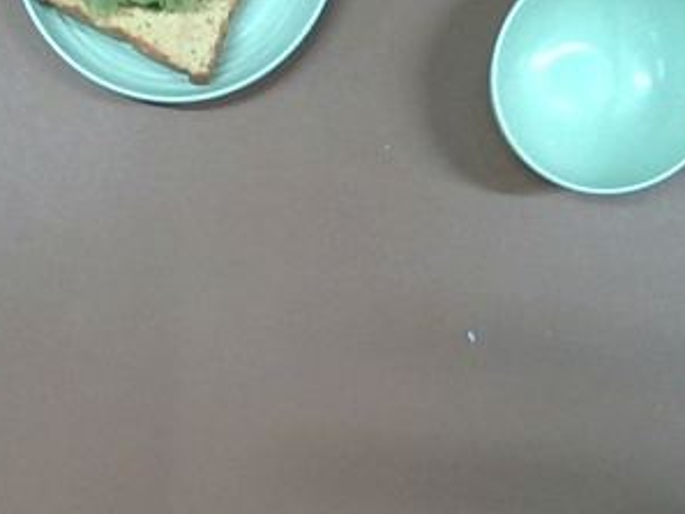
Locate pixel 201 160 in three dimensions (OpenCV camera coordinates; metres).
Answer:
(-0.091, -0.062, 0.576)

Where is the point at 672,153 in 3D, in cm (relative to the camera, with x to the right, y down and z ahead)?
(19.1, -5.9, 56.9)

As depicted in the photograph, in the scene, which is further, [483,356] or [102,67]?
[483,356]

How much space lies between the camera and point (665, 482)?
0.621m

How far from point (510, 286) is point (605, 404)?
10.1 centimetres

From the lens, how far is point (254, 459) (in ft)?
1.930

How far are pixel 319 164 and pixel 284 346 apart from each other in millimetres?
120

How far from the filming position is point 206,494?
586mm

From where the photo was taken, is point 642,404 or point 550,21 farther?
point 642,404

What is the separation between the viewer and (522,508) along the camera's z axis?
24.06 inches

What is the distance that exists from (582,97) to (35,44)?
1.125 feet

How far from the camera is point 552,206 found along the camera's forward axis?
1.981 feet

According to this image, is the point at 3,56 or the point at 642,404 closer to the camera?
the point at 3,56

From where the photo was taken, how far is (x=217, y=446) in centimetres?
58.5

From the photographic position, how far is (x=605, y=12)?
58.1 centimetres

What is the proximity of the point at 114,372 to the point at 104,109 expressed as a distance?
0.561ft

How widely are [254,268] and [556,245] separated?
0.194 metres

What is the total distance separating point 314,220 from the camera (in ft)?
1.923

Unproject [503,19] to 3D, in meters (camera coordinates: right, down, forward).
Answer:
(0.097, -0.147, 0.594)

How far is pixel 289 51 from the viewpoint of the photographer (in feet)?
1.822

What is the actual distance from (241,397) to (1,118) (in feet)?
0.785
